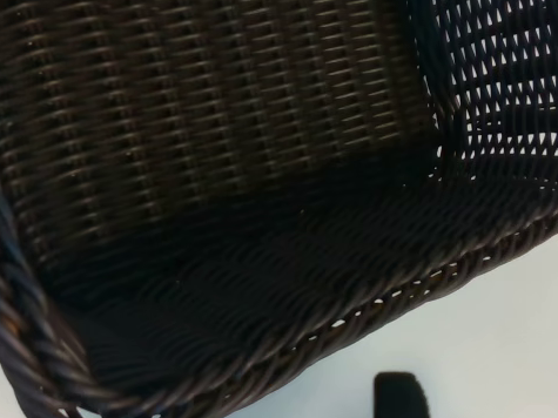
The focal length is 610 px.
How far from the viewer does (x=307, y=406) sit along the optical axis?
0.297 m

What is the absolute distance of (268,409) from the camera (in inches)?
11.24

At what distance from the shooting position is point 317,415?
300mm

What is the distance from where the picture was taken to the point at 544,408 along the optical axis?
41.1cm
